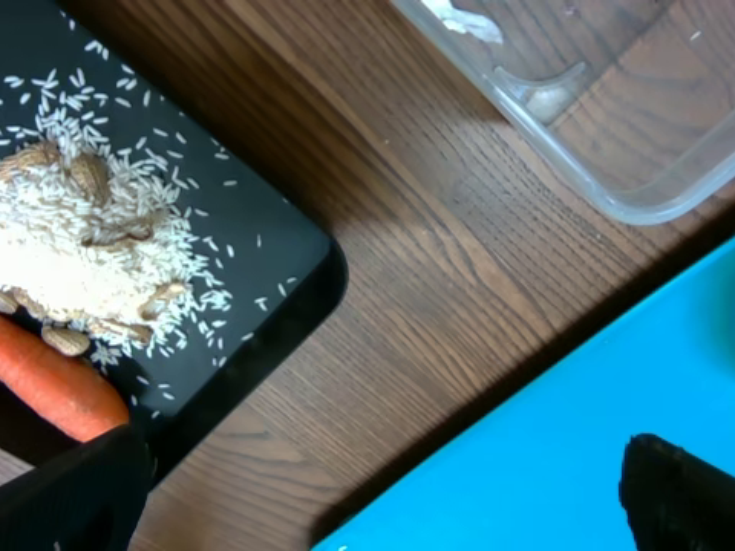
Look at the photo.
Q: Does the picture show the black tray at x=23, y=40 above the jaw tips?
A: Yes.
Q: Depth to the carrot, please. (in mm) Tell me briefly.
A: About 240 mm from the camera.
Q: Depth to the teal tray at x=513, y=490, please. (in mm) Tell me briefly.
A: About 307 mm from the camera.
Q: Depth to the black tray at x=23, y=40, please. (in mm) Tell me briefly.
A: About 199 mm from the camera.
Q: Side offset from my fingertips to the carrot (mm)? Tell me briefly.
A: Estimate: 160 mm left.
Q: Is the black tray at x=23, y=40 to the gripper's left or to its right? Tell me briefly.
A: Easy: left.
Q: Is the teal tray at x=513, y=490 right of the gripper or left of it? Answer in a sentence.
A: That's right.
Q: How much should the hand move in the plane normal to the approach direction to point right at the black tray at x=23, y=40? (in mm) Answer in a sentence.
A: It's 147 mm left and 70 mm up.
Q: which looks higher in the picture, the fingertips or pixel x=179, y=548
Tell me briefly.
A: The fingertips are higher in the picture.
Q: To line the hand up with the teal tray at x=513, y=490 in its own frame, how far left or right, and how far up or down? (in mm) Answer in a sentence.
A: Shift 78 mm right and 183 mm down.
